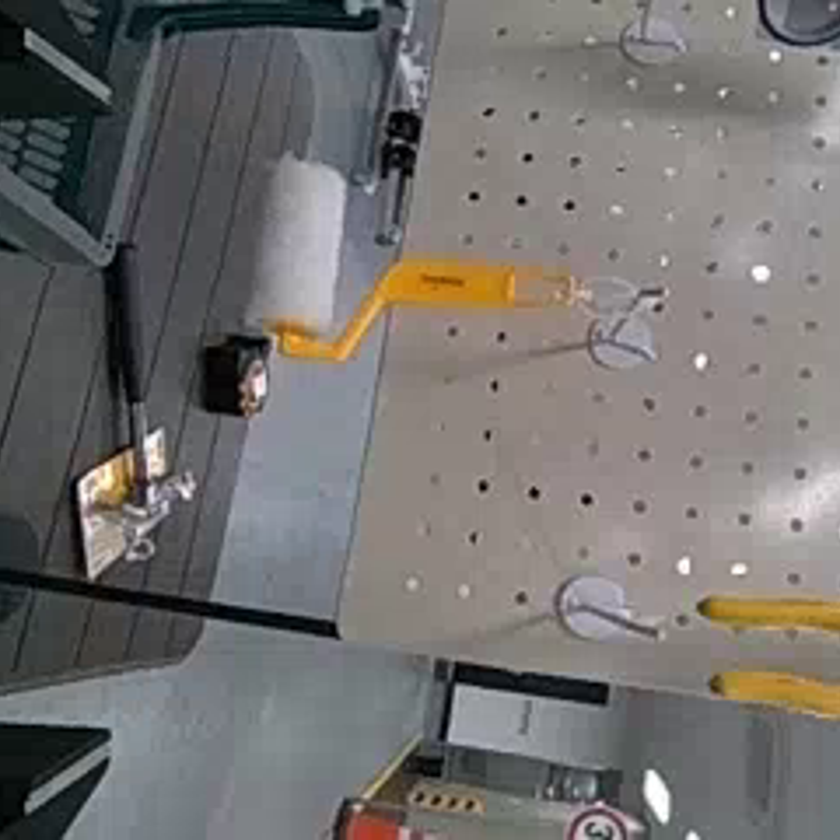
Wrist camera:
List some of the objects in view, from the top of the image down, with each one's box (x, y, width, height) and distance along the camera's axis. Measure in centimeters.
1. yellow paint roller: [245, 158, 336, 206]; 34.6 cm
2. metal pegboard hook: [556, 578, 109, 62]; 40.4 cm

